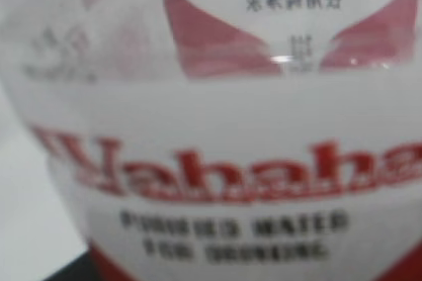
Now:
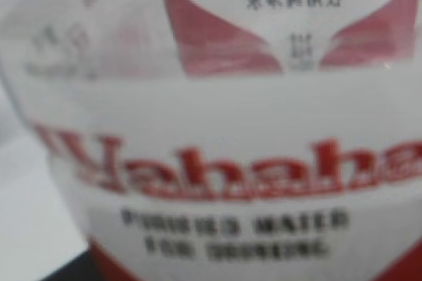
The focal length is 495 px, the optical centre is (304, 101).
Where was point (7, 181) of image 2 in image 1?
out of view
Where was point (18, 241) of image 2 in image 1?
out of view
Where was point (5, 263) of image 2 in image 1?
out of view
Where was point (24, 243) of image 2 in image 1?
out of view
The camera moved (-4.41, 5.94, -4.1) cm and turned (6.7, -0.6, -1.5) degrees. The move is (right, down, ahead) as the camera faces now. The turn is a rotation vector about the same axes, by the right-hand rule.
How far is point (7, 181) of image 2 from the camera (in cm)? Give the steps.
Match in image 1: out of view, so can't triangulate
Depth ≈ 35.9 cm
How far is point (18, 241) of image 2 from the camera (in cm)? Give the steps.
Match in image 1: out of view, so can't triangulate
Depth ≈ 30.8 cm
